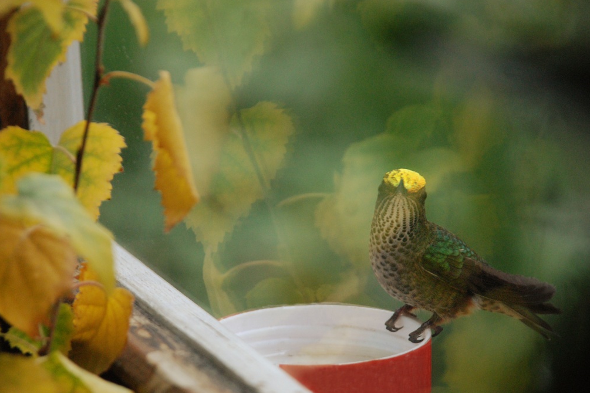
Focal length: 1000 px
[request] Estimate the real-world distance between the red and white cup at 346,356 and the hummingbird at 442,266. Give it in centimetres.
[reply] 6.4 centimetres
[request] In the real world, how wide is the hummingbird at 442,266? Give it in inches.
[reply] 1.7 inches
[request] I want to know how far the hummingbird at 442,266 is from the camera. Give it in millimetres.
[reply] 380 millimetres
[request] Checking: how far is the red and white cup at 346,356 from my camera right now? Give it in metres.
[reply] 0.418 metres
